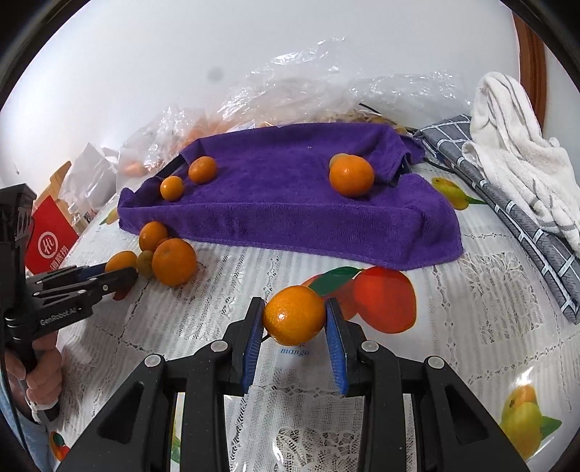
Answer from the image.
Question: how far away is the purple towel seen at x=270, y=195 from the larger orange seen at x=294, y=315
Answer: 15.4 cm

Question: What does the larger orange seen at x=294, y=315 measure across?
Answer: 2.9 cm

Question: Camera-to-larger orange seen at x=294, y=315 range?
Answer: 10.3 cm

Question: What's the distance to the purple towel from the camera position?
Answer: 22.8 cm

